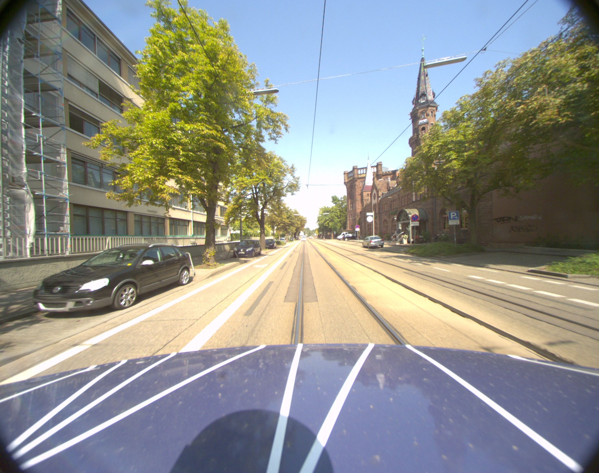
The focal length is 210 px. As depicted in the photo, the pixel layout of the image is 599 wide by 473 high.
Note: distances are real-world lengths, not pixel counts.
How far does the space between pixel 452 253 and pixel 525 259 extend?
3.32 meters

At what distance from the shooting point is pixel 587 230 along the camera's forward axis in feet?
49.5

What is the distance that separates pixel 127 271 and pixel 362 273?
26.2ft

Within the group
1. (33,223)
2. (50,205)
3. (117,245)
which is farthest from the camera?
(117,245)

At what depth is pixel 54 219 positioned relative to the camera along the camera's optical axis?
39.4 feet

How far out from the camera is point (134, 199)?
1161cm

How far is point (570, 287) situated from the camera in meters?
6.47

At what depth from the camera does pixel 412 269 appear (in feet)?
31.5

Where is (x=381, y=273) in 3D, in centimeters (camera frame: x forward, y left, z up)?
(905, -349, -148)

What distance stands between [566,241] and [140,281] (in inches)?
916

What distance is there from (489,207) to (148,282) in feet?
77.2

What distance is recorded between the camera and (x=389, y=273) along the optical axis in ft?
29.1

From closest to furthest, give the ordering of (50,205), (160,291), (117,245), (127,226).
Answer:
(160,291) → (50,205) → (117,245) → (127,226)

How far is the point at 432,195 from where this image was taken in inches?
771

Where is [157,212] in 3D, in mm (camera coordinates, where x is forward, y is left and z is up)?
(25789, 17617, 3193)

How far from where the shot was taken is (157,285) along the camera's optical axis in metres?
6.21

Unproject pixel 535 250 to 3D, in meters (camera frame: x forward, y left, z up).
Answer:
(15.02, -16.80, -0.82)

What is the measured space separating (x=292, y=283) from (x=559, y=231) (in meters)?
21.4

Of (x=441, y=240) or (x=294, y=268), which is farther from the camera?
(x=441, y=240)

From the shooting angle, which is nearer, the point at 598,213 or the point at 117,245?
the point at 598,213

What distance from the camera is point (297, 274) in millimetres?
9263

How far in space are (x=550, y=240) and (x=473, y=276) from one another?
42.1ft

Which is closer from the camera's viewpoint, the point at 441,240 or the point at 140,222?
the point at 441,240
